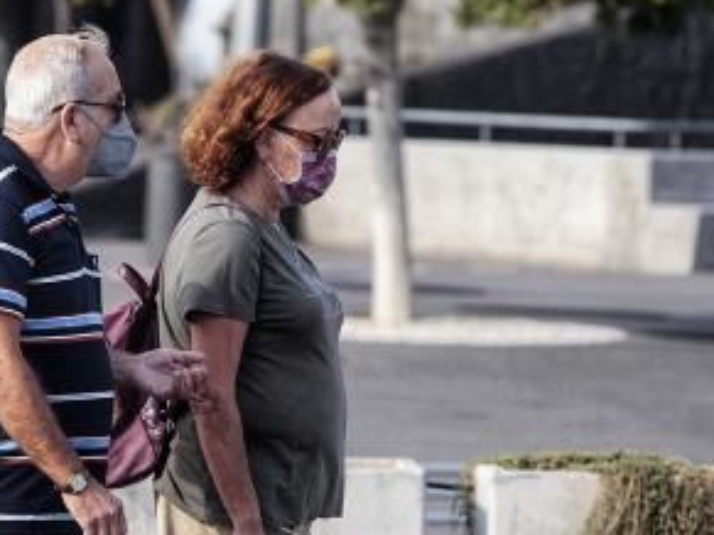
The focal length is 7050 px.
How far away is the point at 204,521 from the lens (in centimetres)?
1396

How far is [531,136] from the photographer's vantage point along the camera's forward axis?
2824 inches

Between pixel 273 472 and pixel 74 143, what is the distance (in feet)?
3.32

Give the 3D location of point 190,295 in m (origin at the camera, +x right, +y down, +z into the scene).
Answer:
(-0.32, 0.05, 13.66)

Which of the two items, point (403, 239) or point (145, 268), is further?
point (145, 268)

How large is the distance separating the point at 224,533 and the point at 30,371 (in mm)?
1029

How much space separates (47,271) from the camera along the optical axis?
43.4 ft

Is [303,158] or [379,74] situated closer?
[303,158]

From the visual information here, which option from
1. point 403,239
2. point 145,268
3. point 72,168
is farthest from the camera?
point 145,268

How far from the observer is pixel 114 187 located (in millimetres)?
63319

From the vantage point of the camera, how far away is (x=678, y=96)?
237 feet

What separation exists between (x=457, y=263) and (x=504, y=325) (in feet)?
47.5

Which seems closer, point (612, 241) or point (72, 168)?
point (72, 168)

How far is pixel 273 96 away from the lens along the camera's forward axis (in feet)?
45.5

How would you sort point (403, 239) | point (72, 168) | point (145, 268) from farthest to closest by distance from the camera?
point (145, 268) → point (403, 239) → point (72, 168)

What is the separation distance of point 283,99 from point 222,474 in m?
0.76

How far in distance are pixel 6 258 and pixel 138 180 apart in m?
49.9

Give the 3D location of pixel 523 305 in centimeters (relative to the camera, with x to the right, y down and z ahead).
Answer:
(121, 27, 5098)

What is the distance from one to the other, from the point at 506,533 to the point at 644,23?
26.8 metres

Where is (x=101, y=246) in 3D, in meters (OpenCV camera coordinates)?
(-2.19, -0.18, 60.47)

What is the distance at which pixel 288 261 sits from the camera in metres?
13.9

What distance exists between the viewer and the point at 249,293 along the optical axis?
1369cm

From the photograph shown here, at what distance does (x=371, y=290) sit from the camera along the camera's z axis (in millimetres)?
53629
